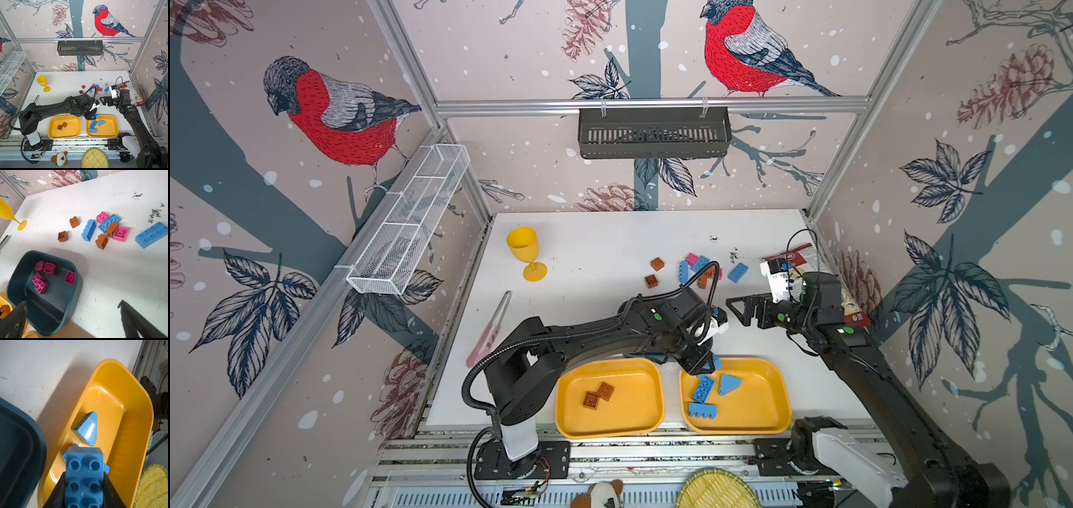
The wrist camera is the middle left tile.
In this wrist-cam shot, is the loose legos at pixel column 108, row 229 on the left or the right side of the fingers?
Right!
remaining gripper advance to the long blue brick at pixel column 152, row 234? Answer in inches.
Around 6.1 in to go.
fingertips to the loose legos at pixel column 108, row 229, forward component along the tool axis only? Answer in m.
Around 0.211 m forward.
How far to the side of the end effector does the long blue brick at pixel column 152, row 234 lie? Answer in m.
Best guess: 0.190 m right.
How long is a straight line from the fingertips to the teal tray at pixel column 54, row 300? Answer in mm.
About 222 mm.
